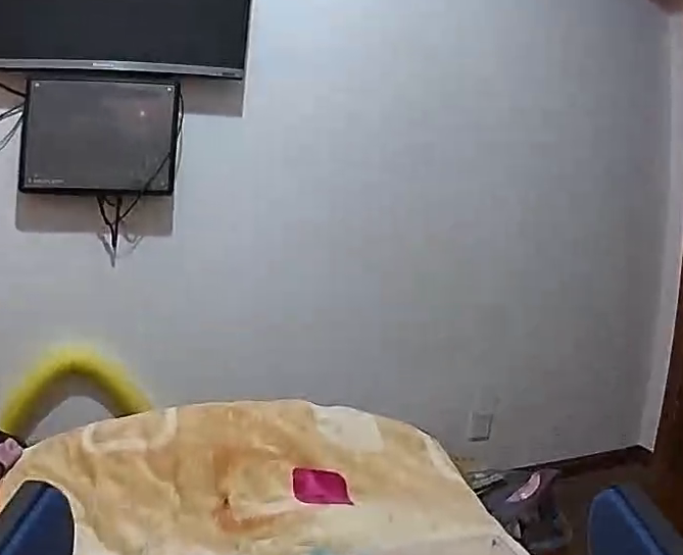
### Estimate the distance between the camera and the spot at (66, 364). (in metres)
1.52 meters

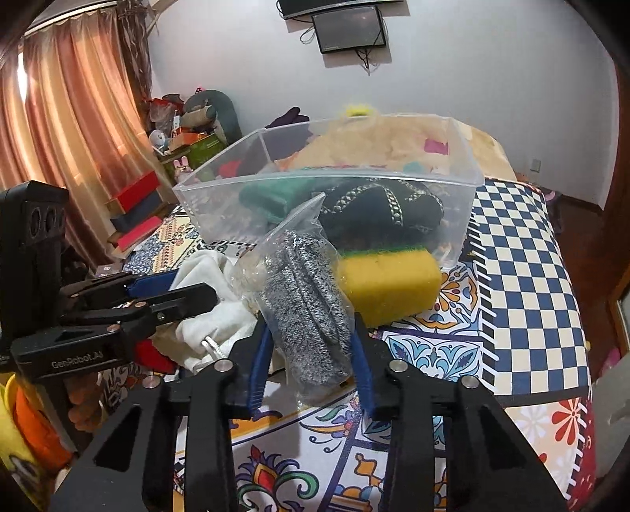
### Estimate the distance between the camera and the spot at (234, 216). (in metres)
0.21 meters

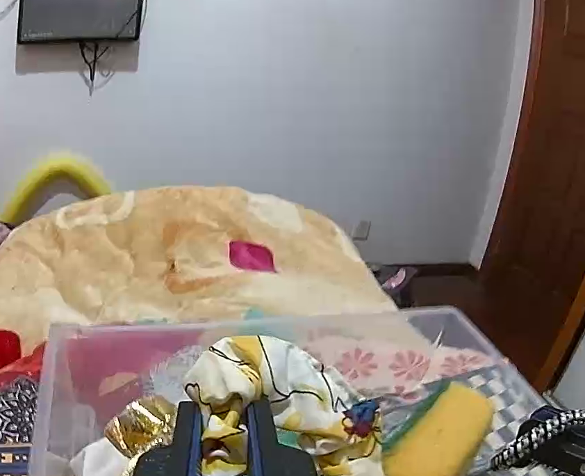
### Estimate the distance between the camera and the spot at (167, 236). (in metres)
0.71 meters

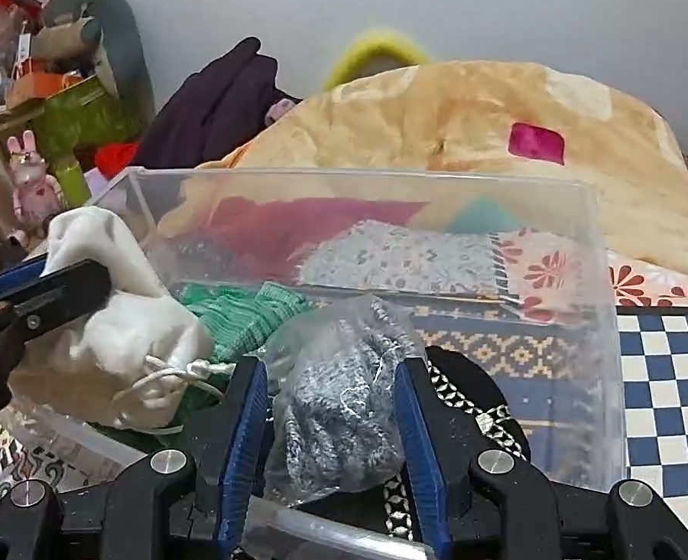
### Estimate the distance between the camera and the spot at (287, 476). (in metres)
0.12 meters

